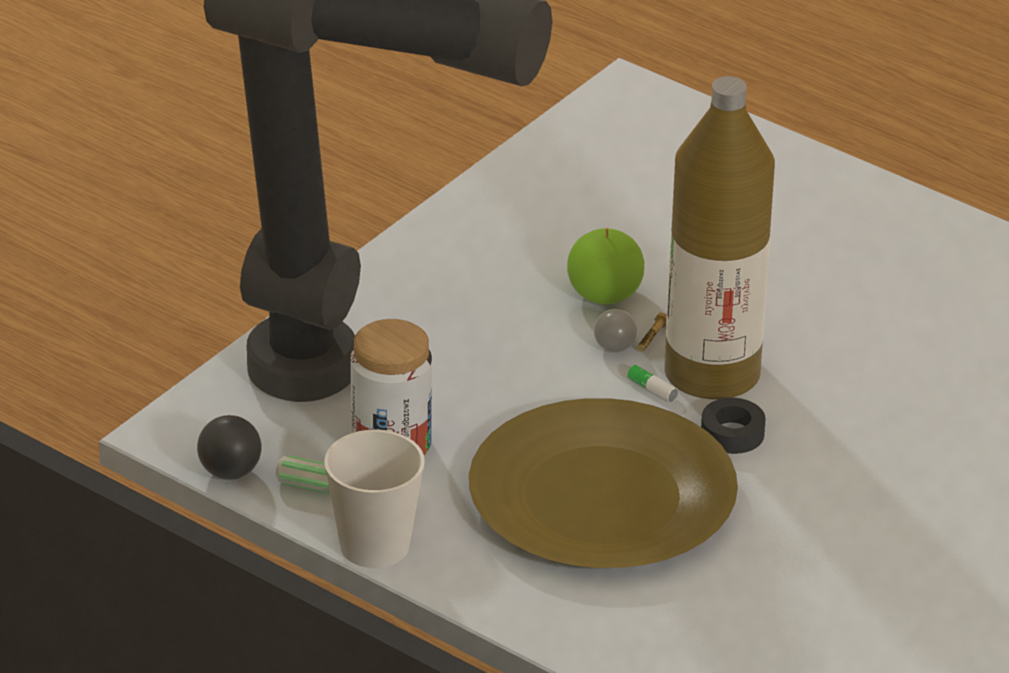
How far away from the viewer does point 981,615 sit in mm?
3491

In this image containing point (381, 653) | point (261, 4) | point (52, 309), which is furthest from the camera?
point (52, 309)

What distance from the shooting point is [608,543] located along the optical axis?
3.552m

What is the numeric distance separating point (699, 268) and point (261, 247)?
0.390 meters

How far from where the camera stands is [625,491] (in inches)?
142.07

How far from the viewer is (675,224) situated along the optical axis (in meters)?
3.642

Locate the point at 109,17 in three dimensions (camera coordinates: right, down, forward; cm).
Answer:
(-52.5, -42.4, 547.0)

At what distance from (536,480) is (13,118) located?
6.000 ft

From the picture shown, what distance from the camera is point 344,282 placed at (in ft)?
12.042

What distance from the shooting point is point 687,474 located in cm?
362.2

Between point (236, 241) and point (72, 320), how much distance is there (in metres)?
0.251

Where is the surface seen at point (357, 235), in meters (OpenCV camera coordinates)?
(-0.182, -0.125, 5.085)

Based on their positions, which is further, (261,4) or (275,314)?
(275,314)

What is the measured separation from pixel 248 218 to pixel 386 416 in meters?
1.545

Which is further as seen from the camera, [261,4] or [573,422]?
[573,422]

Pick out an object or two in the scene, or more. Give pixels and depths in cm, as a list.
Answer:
- bottle (719,250): 362.2 cm

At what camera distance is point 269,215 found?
11.807ft

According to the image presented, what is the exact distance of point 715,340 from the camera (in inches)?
144.94
